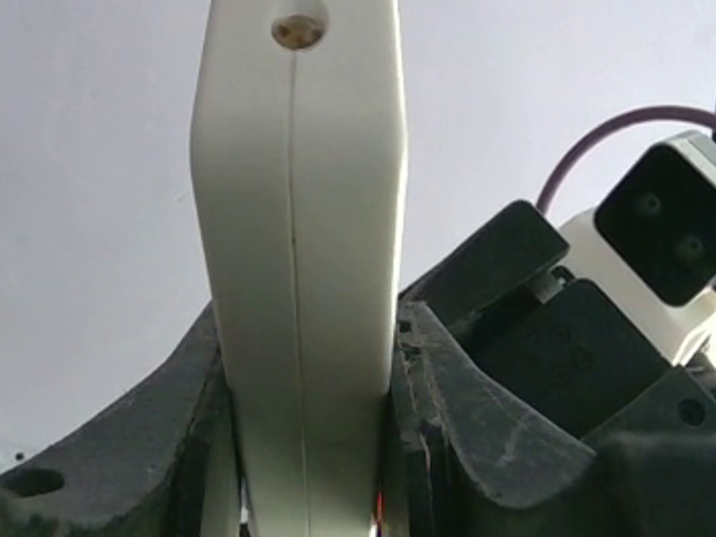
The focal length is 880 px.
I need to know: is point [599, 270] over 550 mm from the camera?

no

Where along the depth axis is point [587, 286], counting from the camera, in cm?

Approximately 27.1 cm.

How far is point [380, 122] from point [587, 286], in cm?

It comes to 20.5 cm.

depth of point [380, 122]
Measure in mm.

79 mm.

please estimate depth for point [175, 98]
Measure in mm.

It's about 840 mm away.

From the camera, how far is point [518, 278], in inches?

Approximately 10.1 in.

